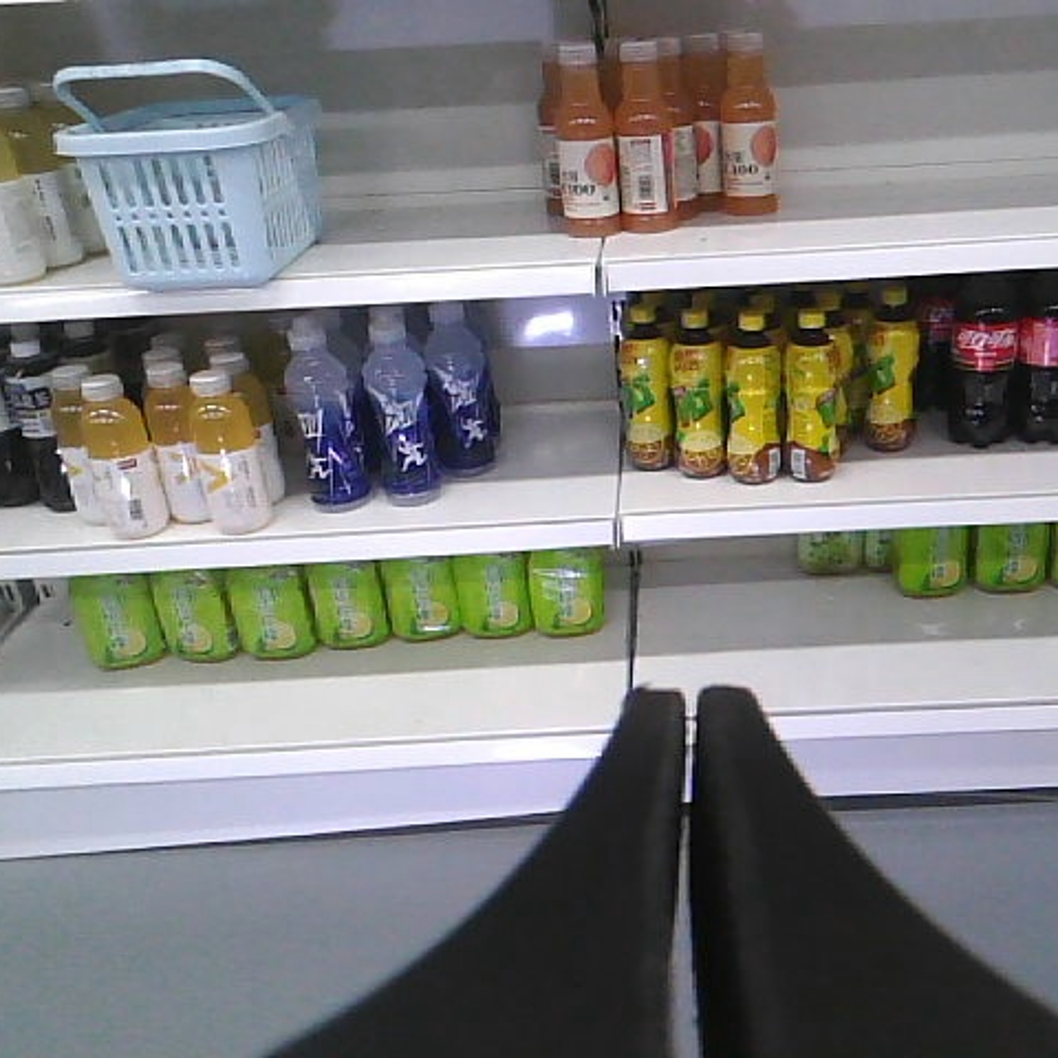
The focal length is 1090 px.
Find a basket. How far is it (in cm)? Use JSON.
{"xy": [203, 186], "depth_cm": 103.8}
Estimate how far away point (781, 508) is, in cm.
125.0
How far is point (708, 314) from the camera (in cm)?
125.6
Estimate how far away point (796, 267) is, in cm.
112.5
